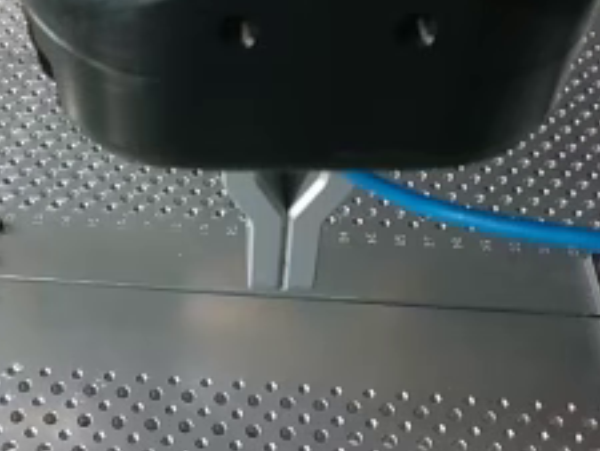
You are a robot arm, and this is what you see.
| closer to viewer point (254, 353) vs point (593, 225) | point (254, 353) |
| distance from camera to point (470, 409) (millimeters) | 501 |
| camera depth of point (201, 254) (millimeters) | 559 |
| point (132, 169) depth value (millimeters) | 607 |
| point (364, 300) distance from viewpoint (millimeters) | 548 |
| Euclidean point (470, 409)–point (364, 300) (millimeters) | 98 |
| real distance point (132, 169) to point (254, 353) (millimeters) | 185 |
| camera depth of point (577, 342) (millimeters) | 542 |
